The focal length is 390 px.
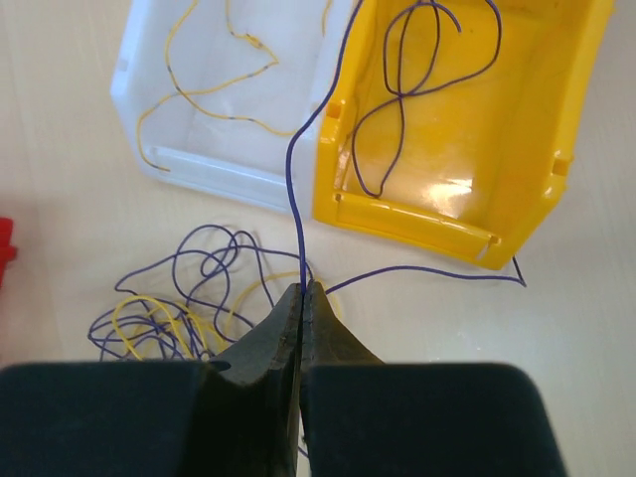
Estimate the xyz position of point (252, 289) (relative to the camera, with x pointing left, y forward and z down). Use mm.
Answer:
(49, 287, 35)

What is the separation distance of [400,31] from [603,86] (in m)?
0.14

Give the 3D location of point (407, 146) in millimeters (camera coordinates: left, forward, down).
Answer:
(-61, 273, -66)

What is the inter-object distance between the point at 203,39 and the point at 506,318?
0.29 meters

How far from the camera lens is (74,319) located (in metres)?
0.30

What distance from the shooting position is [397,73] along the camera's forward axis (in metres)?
0.27

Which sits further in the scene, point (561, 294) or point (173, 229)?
point (173, 229)

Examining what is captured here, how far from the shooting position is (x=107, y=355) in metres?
0.30

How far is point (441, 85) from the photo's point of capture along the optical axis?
0.27 metres

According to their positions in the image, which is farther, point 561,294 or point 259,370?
point 561,294

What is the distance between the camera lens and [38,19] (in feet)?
1.01

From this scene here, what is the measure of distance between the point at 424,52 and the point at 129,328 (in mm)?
296

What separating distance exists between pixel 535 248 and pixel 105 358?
1.067ft

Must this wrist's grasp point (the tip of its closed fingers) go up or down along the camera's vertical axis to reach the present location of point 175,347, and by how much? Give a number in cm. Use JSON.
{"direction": "down", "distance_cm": 6.0}

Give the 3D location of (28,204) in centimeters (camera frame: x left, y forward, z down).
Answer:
(23.2, 30.9, -2.9)

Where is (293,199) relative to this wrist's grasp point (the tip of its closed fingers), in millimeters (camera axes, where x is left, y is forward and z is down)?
(11, 90, -45)

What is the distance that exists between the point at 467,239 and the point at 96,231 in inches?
10.59

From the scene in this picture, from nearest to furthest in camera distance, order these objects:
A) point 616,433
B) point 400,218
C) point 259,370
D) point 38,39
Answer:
point 259,370 → point 400,218 → point 616,433 → point 38,39

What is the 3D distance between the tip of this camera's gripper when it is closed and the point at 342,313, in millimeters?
136

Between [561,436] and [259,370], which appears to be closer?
[259,370]

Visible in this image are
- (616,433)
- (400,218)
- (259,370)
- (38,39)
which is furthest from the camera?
(38,39)

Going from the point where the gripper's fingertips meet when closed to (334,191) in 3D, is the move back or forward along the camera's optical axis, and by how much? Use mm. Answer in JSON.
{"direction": "forward", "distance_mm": 79}

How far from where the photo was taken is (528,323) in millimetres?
265

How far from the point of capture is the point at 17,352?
1.019 feet

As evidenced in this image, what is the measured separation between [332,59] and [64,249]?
253mm

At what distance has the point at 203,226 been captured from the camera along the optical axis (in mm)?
287

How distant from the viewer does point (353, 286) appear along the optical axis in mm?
279
